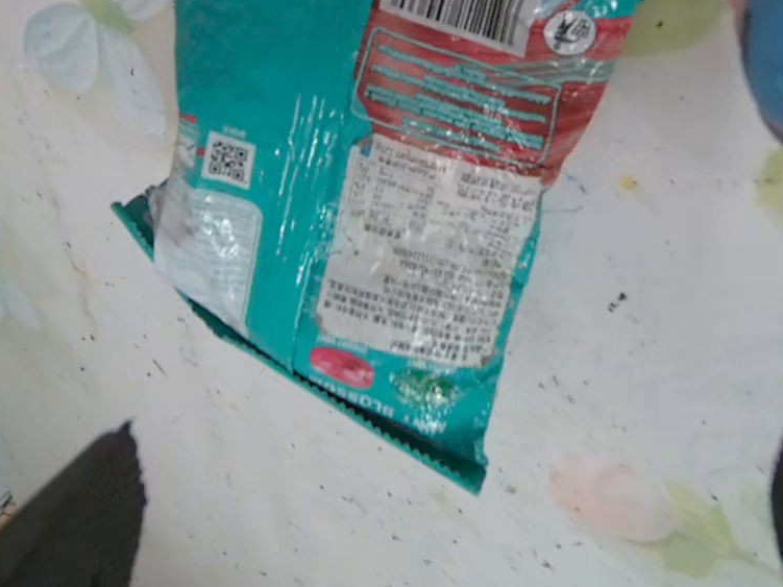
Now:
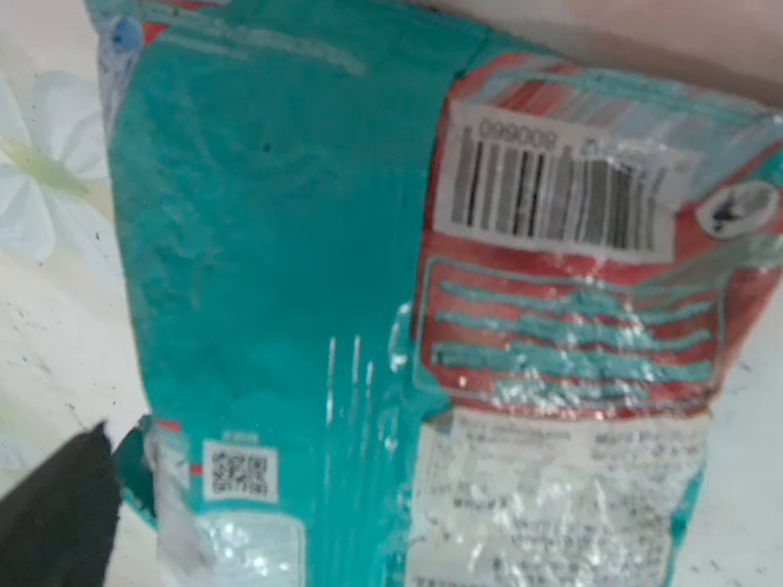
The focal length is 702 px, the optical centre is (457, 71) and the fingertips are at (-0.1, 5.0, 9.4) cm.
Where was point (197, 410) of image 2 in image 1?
[210, 108]
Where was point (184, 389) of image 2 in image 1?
[204, 93]
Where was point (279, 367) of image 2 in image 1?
[267, 84]
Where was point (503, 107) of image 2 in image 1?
out of view
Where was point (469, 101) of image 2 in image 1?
out of view
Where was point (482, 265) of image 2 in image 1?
[405, 35]
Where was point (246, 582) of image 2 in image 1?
[215, 257]
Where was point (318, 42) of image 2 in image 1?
out of view
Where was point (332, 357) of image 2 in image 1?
[302, 85]
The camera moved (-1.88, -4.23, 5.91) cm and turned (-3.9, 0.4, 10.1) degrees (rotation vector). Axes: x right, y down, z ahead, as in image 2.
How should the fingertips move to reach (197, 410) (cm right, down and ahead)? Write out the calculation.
Match in image 1: (210, 108)
Lens distortion: small
Corrected for the turn = (210, 108) rotated by (3.9, -0.4, -10.1) degrees = (211, 104)
Shift in y = 104 − 410 = -306 px
Pixels from centre = 104 − 71 = 33 px
Depth = (focal length × move down − pixels from centre × move ahead) ÷ shift = (702 × (-4.23) − 33 × 5.91) ÷ (-306) = (-2969.46 − 195.03) ÷ (-306) = -3164.49 ÷ (-306) = 10.3 cm
Right of the camera ≈ -3.8 cm
Down from the camera ≈ 4.6 cm
Offset = (right, down, depth) − fingertips = (-3.8, 4.6, 10.3) − (-0.1, 5.0, 9.4) = (-3.7, -0.4, 0.9) cm
Would the fingertips close on that exact spot? maybe
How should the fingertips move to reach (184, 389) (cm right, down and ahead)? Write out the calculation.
Match in image 1: (204, 93)
Lens distortion: small
Corrected for the turn = (204, 93) rotated by (3.9, -0.4, -10.1) degrees = (203, 90)
Shift in y = 90 − 389 = -299 px
Pixels from centre = 90 − 71 = 19 px
Depth = (focal length × move down − pixels from centre × move ahead) ÷ shift = (702 × (-4.23) − 19 × 5.91) ÷ (-299) = (-2969.46 − 112.29) ÷ (-299) = -3081.75 ÷ (-299) = 10.3 cm
Right of the camera ≈ -4.0 cm
Down from the camera ≈ 4.3 cm
Offset = (right, down, depth) − fingertips = (-4.0, 4.3, 10.3) − (-0.1, 5.0, 9.4) = (-3.9, -0.7, 0.9) cm
Would the fingertips close on that exact spot? maybe
